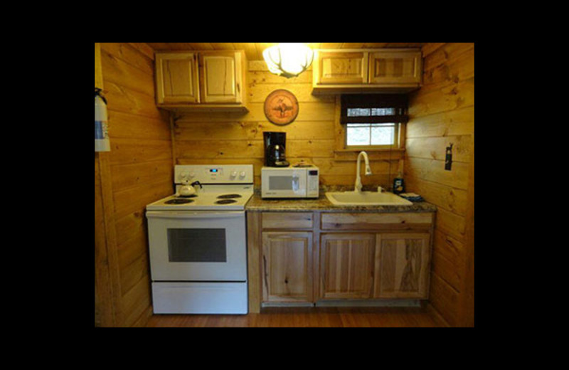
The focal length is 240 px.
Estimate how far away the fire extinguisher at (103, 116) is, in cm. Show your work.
Endpoints: (101, 89), (100, 152)
Real size: about 31.2 cm
Apparent size = sqrt((101 - 100)^2 + (152 - 89)^2) = 63 px
Depth = focal length * real size / apparent size = 240 * 31.2 / 63 = 118.9 cm
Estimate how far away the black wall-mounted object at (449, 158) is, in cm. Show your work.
Endpoints: (449, 143), (447, 170)
Real size: about 18.8 cm
Apparent size = sqrt((449 - 447)^2 + (170 - 143)^2) = 27 px
Depth = focal length * real size / apparent size = 240 * 18.8 / 27 = 167.1 cm
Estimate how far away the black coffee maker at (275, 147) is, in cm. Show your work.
Endpoints: (275, 131), (275, 166)
Real size: about 32.0 cm
Apparent size = 166 - 131 = 35 px
Depth = focal length * real size / apparent size = 240 * 32.0 / 35 = 219.4 cm
